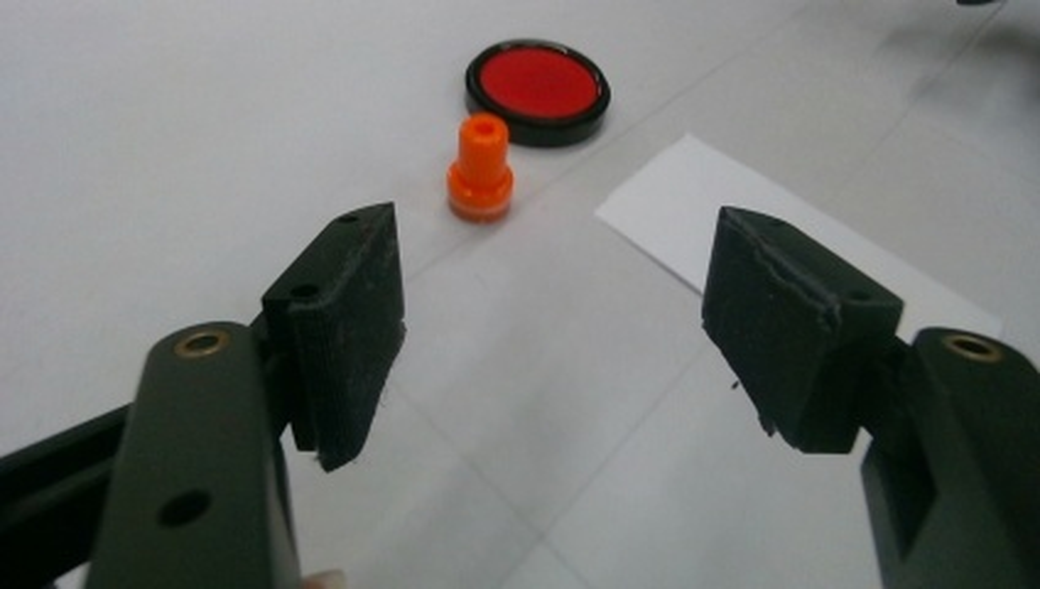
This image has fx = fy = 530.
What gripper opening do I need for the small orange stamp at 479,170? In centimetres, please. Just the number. 2.3
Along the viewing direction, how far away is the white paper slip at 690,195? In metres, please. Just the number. 0.231
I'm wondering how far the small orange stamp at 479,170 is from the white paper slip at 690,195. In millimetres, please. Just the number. 97
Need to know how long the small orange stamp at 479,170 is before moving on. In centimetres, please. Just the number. 3.9
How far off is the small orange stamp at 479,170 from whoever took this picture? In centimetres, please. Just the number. 19.2
